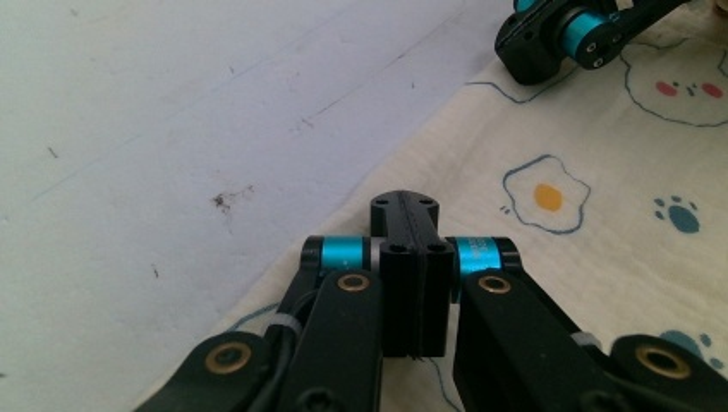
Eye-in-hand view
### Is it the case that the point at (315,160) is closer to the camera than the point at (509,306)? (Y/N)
N

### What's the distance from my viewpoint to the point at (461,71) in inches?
Approximately 6.2 inches.

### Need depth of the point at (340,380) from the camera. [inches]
Looks like 1.9 inches.

